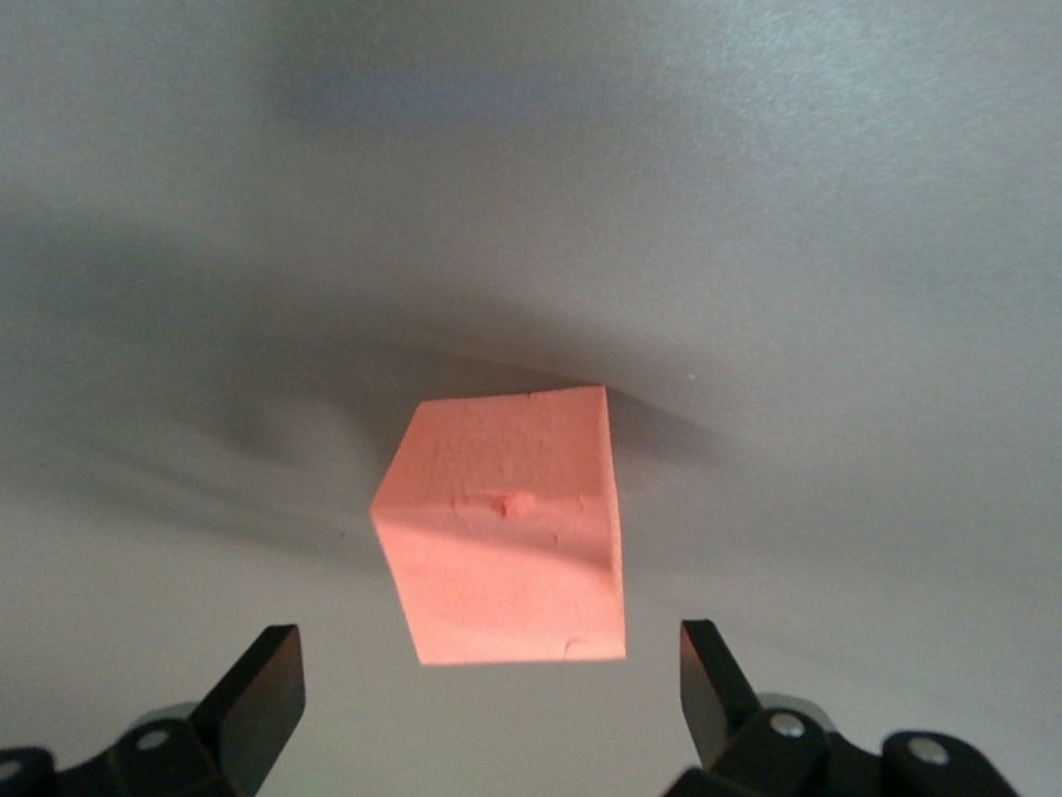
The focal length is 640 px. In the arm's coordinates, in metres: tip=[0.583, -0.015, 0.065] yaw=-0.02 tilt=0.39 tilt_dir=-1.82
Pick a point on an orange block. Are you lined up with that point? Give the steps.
Orange block: at (506, 522)
Spot straight below the gripper: (499, 595)
Gap right in the image ≈ 0.002 m
Gap up in the image ≈ 0.025 m
Image right, in the arm's axes = (cos(yaw), sin(yaw)) = (cos(-0.02), sin(-0.02)) = (1.000, -0.020)
Image up, in the arm's axes = (-sin(yaw), cos(yaw)) = (0.020, 1.000)
Move = gap right · image right + gap up · image up = 0.002 · (1.000, -0.020) + 0.025 · (0.020, 1.000) = (0.003, 0.025) m
Goal = tip + move = (0.583, -0.015) + (0.003, 0.025) = (0.586, 0.010) m
Length of the move = √(0.003² + 0.025²) = 0.025 m
Lined up (within 0.02 m)? 0.025 ≥ 0.02, so no
